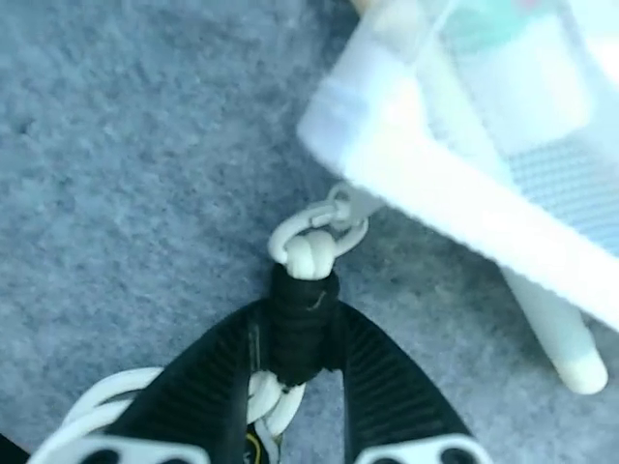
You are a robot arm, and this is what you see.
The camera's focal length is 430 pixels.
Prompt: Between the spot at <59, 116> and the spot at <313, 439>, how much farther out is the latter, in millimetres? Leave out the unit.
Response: 32

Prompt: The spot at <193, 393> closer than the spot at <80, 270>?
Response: Yes

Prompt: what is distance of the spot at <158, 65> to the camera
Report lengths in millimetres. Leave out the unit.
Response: 104

